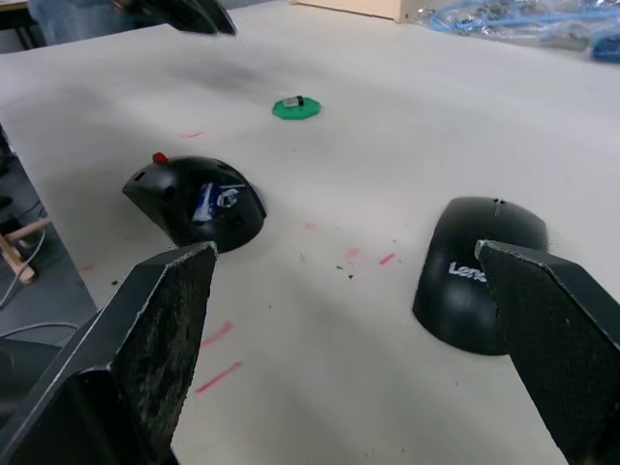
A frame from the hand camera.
camera to pixel (x=371, y=170) distance pls

10.9 in.

how far away is the battery at pixel (x=204, y=202) from the camera in this shot

8.8 in.

Distance of pixel (x=262, y=391) relative to the battery at pixel (x=204, y=202)?

4.5 in.

Is pixel (x=198, y=337) or pixel (x=108, y=105) the nearer one?

Pixel (x=198, y=337).

Give me the range from the camera to pixel (x=262, y=391).

6.0 in.

